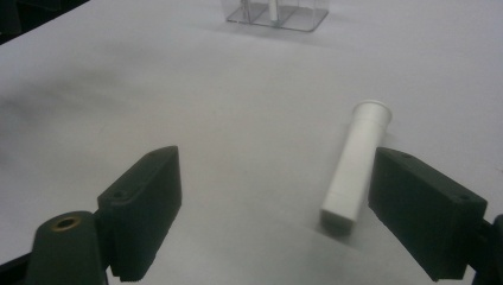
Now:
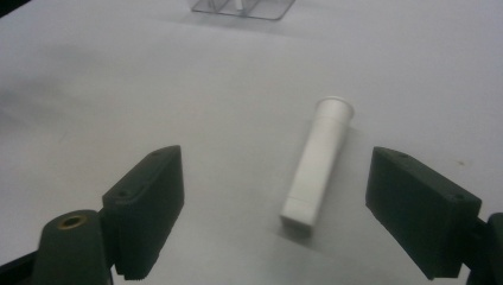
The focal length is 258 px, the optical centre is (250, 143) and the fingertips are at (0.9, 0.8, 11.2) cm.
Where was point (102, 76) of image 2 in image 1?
[142, 75]
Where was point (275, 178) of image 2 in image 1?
[312, 177]
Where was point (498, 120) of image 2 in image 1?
out of view
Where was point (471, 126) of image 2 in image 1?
out of view
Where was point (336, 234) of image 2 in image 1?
[376, 233]
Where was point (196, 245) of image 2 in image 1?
[231, 237]
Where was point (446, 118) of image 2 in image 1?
[485, 126]
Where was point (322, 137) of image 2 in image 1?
[362, 138]
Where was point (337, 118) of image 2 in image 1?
[376, 120]
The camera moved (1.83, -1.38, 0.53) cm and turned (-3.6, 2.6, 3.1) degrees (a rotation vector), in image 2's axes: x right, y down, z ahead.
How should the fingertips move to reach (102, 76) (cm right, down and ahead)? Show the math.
Match in image 1: (142, 75)
Lens distortion: small
Without the rotation = (142, 75) rotated by (3.6, -2.6, -3.1) degrees = (122, 62)
Parallax in x = 122 - 102 = 20 px
Pixels from centre = 122 - 250 = -128 px
Depth = (focal length * move right - pixels from centre * move ahead) / parallax = (258 * 1.83 - (-128) * 0.53) / 20 = (472.14 - (-67.84)) / 20 = 539.98 / 20 = 27.0 cm
Right of the camera = (x - centre x) * depth / focal length = (102 - 250) * 27.0 / 258 = -15.5 cm
Down from the camera = (y - centre y) * depth / focal length = (76 - 143) * 27.0 / 258 = -7.0 cm
Offset = (right, down, depth) - fingertips = (-15.5, -7.0, 27.0) - (0.9, 0.8, 11.2) = (-16.4, -7.8, 15.8) cm
Between the fingers? no
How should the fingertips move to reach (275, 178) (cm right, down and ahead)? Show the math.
Match in image 1: (312, 177)
Lens distortion: small
Without the rotation = (312, 177) rotated by (3.6, -2.6, -3.1) degrees = (301, 157)
Parallax in x = 301 - 275 = 26 px
Pixels from centre = 301 - 250 = 51 px
Depth = (focal length * move right - pixels from centre * move ahead) / parallax = (258 * 1.83 - 51 * 0.53) / 26 = (472.14 - 27.03) / 26 = 445.11 / 26 = 17.1 cm
Right of the camera = (x - centre x) * depth / focal length = (275 - 250) * 17.1 / 258 = 1.7 cm
Down from the camera = (y - centre y) * depth / focal length = (178 - 143) * 17.1 / 258 = 2.3 cm
Offset = (right, down, depth) - fingertips = (1.7, 2.3, 17.1) - (0.9, 0.8, 11.2) = (0.8, 1.5, 5.9) cm
Between the fingers? no
